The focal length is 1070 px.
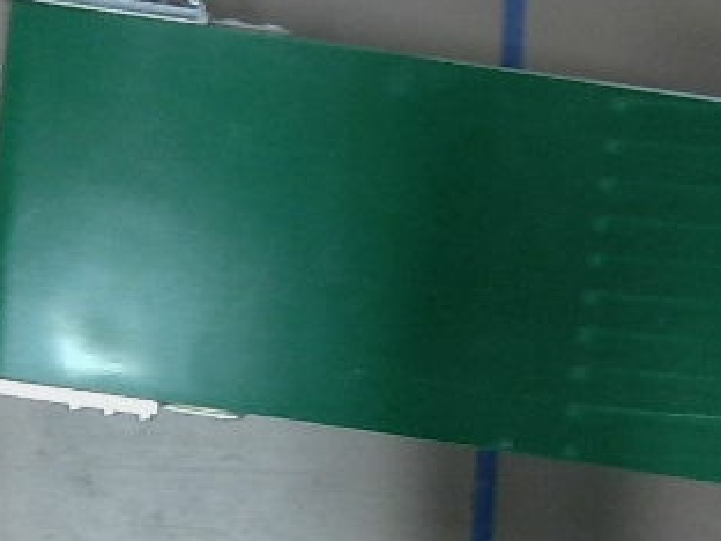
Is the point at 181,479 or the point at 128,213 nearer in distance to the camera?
the point at 128,213

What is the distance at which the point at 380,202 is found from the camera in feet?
1.40

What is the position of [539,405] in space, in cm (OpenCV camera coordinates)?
(7.1, 5.4, 42.8)

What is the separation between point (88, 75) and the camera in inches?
16.57

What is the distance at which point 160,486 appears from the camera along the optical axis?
0.50 metres

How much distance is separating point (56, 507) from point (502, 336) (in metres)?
0.23

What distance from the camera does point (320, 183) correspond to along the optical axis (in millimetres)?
426

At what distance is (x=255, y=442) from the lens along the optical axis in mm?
498

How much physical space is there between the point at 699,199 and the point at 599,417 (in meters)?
0.09

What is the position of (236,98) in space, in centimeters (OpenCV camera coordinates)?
(-4.9, -6.8, 42.4)

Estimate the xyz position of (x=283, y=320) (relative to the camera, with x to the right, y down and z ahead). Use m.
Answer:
(-0.031, 0.020, 0.426)

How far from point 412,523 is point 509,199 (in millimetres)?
167

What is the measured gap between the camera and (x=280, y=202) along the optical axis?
42.6 cm

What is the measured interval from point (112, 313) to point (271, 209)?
76 millimetres

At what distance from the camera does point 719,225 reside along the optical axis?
17.02 inches

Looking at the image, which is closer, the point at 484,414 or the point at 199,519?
the point at 484,414

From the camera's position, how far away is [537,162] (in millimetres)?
429

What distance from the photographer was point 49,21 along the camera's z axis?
1.376ft

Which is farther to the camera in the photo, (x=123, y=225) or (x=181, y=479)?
(x=181, y=479)

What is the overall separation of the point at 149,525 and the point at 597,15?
12.34 inches

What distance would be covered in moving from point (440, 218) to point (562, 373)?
0.258 ft
